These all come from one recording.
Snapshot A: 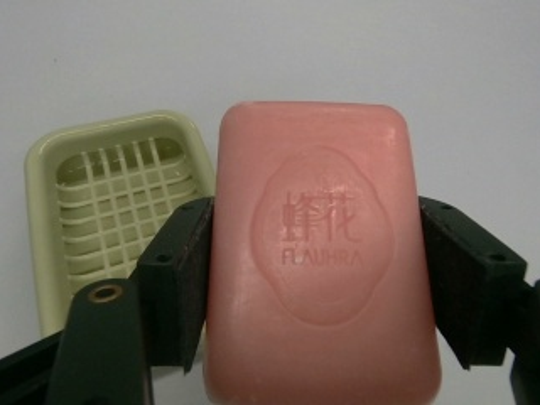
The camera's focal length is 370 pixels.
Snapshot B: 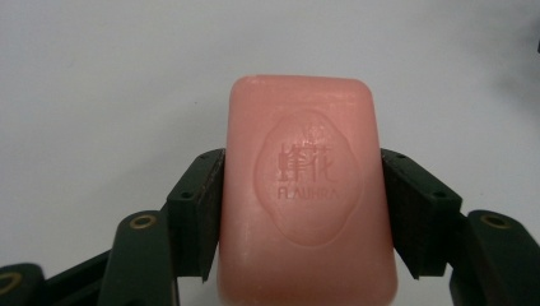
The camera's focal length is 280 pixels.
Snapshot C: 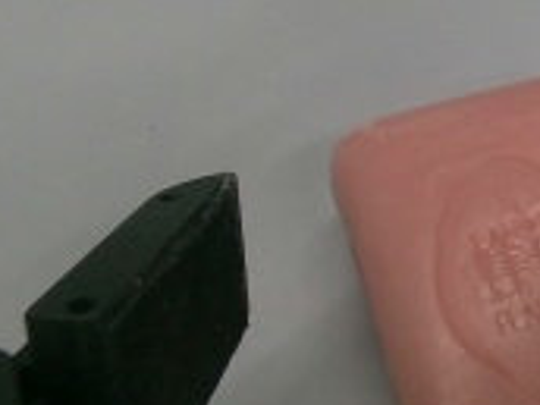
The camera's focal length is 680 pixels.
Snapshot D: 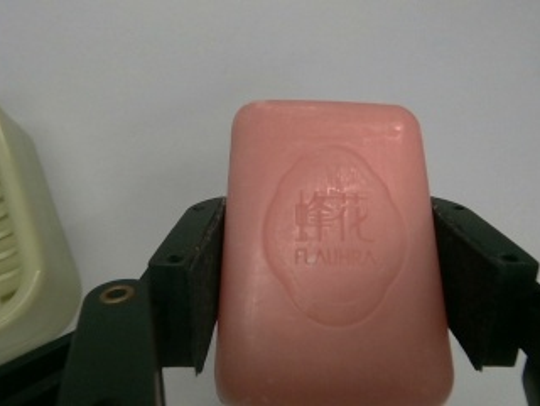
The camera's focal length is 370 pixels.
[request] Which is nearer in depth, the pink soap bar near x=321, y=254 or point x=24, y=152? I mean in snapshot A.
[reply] pink soap bar near x=321, y=254
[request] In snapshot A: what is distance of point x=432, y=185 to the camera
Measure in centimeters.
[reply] 23.6
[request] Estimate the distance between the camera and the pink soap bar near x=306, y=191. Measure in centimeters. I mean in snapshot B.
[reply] 8.0
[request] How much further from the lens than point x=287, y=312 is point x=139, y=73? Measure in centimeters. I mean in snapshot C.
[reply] 3.2
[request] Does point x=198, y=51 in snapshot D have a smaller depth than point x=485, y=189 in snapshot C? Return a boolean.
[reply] False
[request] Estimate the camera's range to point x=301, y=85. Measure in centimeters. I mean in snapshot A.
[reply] 26.2
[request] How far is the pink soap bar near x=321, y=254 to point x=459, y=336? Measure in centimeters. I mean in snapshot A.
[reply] 3.3
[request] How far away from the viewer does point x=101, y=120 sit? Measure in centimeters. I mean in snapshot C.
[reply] 16.8
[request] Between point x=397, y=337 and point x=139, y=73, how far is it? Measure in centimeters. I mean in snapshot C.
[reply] 9.6
